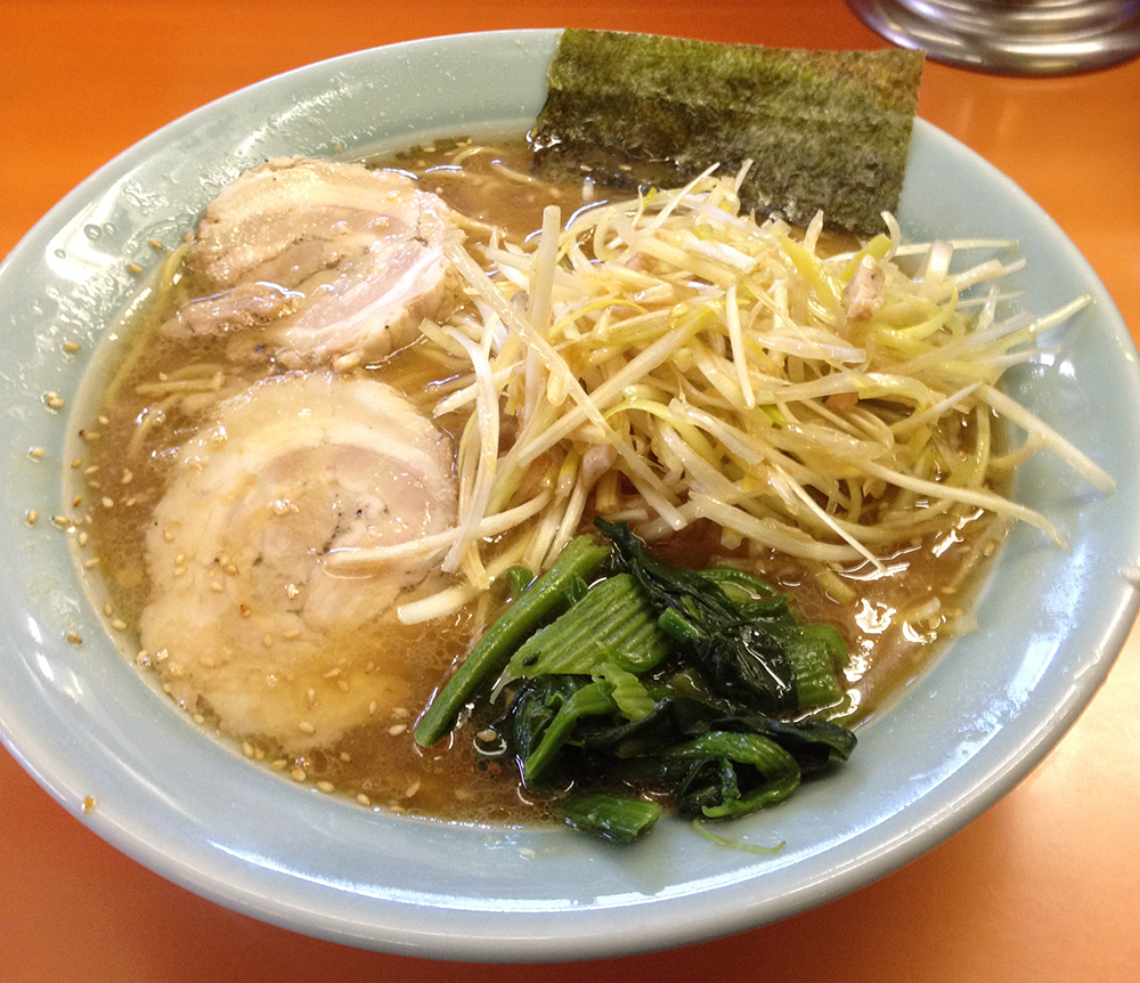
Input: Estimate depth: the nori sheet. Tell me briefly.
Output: The camera is 10.1 inches from the nori sheet.
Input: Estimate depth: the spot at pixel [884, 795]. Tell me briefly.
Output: The camera is 6.3 inches from the spot at pixel [884, 795].
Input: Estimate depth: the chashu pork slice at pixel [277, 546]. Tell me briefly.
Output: The camera is 7.9 inches from the chashu pork slice at pixel [277, 546].
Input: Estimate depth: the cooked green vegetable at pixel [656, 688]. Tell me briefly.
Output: The camera is 6.8 inches from the cooked green vegetable at pixel [656, 688].
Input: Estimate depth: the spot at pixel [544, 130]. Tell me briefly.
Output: The camera is 10.5 inches from the spot at pixel [544, 130].
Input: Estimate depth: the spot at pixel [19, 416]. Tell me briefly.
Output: The camera is 8.0 inches from the spot at pixel [19, 416].
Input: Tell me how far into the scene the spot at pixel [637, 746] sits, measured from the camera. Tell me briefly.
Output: Looks like 6.7 inches.
